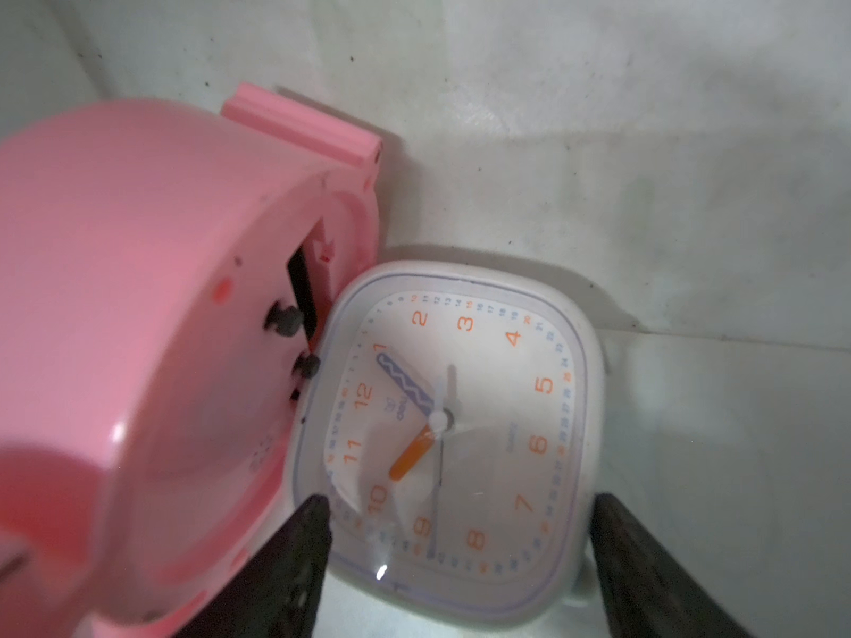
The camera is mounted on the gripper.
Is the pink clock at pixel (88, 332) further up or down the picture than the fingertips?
up
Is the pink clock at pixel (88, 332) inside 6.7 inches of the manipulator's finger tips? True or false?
true
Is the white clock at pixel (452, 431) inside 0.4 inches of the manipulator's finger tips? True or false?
false
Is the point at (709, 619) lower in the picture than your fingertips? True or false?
true
